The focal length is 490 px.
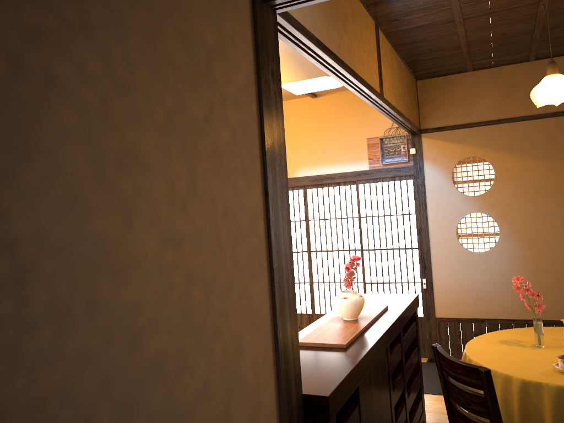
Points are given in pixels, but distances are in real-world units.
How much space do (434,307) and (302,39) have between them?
13.0 ft

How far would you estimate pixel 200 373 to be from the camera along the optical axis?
129cm

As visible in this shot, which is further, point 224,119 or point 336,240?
point 336,240

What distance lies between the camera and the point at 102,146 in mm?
1030

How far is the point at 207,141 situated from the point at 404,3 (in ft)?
8.18

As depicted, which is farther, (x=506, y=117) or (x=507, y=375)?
(x=506, y=117)

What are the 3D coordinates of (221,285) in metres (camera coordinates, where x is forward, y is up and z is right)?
(1.41, -0.26, -0.18)

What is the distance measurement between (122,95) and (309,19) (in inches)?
55.5

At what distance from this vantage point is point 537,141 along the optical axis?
4.90 m

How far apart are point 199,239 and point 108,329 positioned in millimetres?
385

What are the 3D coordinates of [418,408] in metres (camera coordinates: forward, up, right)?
(3.53, -1.53, 0.98)

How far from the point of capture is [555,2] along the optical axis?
3505 mm

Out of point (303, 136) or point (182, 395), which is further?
point (303, 136)

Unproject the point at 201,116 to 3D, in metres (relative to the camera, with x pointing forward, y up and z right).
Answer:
(1.39, 0.23, -0.23)

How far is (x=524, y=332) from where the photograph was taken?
3.52m

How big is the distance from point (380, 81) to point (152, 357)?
295cm

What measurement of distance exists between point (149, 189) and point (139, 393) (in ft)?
1.50

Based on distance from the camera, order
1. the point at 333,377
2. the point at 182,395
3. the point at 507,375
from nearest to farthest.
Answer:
the point at 182,395
the point at 333,377
the point at 507,375

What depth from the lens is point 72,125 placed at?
96cm

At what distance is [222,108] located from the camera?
1.50m

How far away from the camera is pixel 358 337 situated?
263 cm

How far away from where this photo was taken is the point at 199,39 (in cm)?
141

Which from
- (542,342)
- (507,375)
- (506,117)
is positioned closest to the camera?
(507,375)
